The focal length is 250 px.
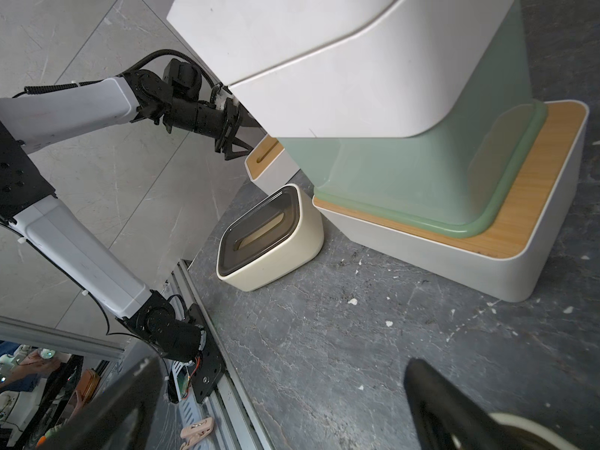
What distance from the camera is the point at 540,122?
0.199 m

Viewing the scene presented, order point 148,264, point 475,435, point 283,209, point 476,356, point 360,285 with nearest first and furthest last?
point 475,435
point 476,356
point 360,285
point 283,209
point 148,264

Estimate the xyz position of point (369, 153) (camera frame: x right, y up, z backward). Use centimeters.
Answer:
(4.8, 4.7, -18.0)

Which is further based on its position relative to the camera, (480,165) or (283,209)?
(283,209)

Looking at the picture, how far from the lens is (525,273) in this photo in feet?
0.643

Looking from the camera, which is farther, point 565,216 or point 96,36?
point 96,36

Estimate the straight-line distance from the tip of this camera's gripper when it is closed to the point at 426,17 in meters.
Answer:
0.141

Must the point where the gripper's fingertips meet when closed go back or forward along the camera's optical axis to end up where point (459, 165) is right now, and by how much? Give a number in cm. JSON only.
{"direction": "forward", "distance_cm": 6.3}

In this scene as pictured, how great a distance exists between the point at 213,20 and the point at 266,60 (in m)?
0.038

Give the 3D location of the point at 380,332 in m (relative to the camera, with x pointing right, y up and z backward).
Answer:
(0.091, -0.115, -0.294)

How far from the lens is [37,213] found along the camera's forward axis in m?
0.308

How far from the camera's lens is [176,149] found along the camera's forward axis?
2.126 feet

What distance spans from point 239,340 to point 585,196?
0.456m

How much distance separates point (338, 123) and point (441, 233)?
4.62 inches

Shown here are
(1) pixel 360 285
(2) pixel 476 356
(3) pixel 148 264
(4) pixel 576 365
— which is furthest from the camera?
(3) pixel 148 264

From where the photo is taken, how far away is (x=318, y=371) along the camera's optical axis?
31.7cm

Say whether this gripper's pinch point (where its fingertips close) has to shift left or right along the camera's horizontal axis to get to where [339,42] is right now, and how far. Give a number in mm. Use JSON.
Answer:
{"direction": "right", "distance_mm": 22}

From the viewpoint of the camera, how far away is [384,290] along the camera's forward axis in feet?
1.031

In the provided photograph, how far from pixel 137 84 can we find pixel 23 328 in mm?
580

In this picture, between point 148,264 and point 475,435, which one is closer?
point 475,435

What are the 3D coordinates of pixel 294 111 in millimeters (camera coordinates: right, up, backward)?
(-4, 77, -184)

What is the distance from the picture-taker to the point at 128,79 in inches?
15.98

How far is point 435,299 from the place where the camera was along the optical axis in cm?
27.6

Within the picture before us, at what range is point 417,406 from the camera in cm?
9.0

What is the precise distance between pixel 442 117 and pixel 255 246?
1.061 feet

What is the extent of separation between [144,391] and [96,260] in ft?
1.212

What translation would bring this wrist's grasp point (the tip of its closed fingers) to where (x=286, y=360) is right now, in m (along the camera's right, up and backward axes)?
(-0.015, -0.125, -0.256)
